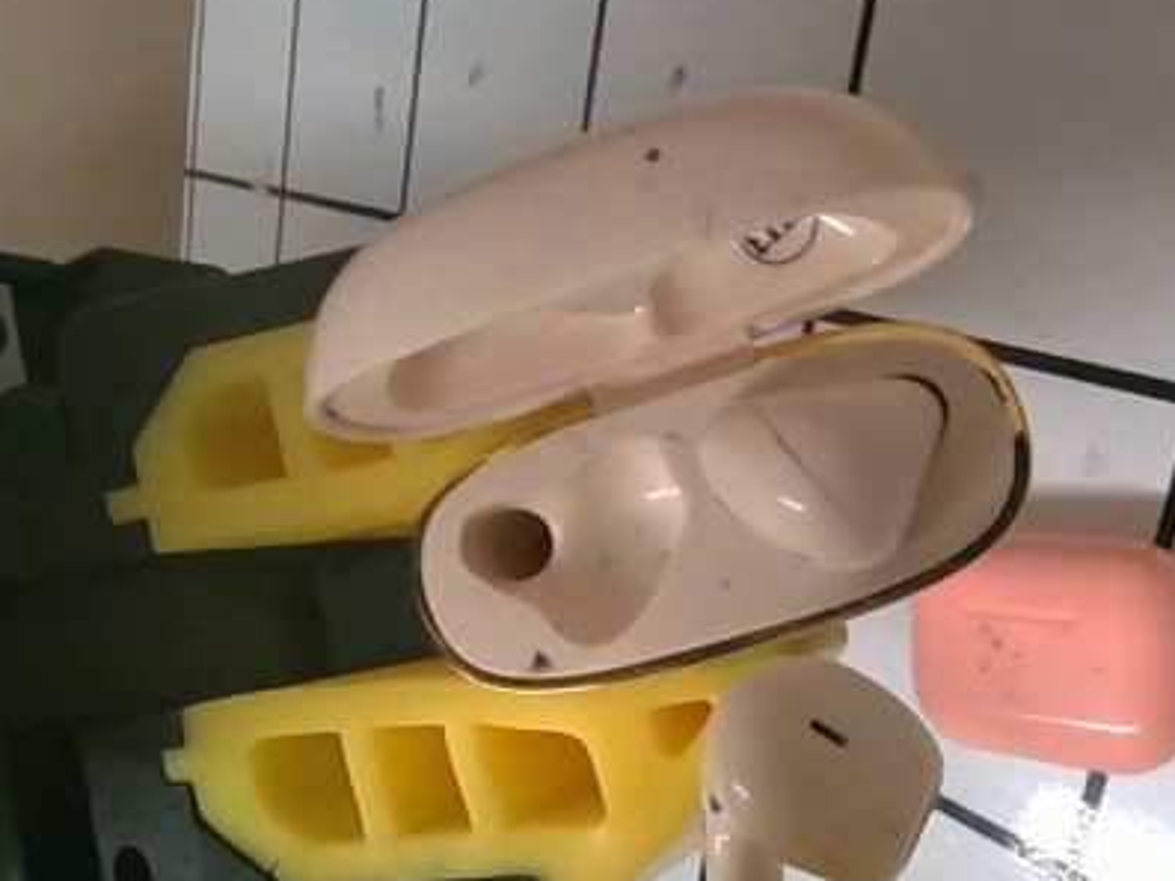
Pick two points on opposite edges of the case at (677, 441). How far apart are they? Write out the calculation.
Real size ≈ 4.1 cm
Edge pixels: (587, 139), (738, 646)
Apparent size = sqrt((738 - 587)^2 + (646 - 139)^2) = 529 px
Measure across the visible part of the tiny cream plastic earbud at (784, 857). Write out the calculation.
Real size ≈ 1.6 cm
Edge pixels: (704, 857), (909, 857)
Apparent size = 909 - 704 = 205 px
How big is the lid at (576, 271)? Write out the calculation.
Real size ≈ 4.9 cm
Edge pixels: (309, 361), (934, 153)
Apparent size = sqrt((934 - 309)^2 + (361 - 153)^2) = 659 px
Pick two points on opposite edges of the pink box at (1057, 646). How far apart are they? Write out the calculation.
Real size ≈ 4.3 cm
Edge pixels: (1049, 759), (1065, 537)
Apparent size = sqrt((1065 - 1049)^2 + (759 - 537)^2) = 223 px
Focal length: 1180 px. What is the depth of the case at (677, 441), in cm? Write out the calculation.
Distance from the camera = focal length * real size / apparent size = 1180 * 4.1 / 529 = 9.1 cm
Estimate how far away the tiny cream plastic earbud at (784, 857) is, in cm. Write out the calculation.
Distance from the camera = focal length * real size / apparent size = 1180 * 1.6 / 205 = 9.2 cm
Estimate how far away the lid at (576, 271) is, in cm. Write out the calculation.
Distance from the camera = focal length * real size / apparent size = 1180 * 4.9 / 659 = 8.8 cm
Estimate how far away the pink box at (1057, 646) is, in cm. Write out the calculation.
Distance from the camera = focal length * real size / apparent size = 1180 * 4.3 / 223 = 22.8 cm
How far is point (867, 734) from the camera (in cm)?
9.1
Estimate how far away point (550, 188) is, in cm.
8.4
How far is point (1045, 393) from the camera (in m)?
0.240
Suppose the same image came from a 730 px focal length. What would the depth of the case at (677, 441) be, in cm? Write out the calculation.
Distance from the camera = focal length * real size / apparent size = 730 * 4.1 / 529 = 5.7 cm
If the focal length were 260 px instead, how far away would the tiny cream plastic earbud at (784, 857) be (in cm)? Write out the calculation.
Distance from the camera = focal length * real size / apparent size = 260 * 1.6 / 205 = 2.0 cm
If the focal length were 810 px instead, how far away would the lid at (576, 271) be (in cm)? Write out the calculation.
Distance from the camera = focal length * real size / apparent size = 810 * 4.9 / 659 = 6.0 cm
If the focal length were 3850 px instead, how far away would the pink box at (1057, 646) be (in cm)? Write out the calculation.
Distance from the camera = focal length * real size / apparent size = 3850 * 4.3 / 223 = 74.2 cm
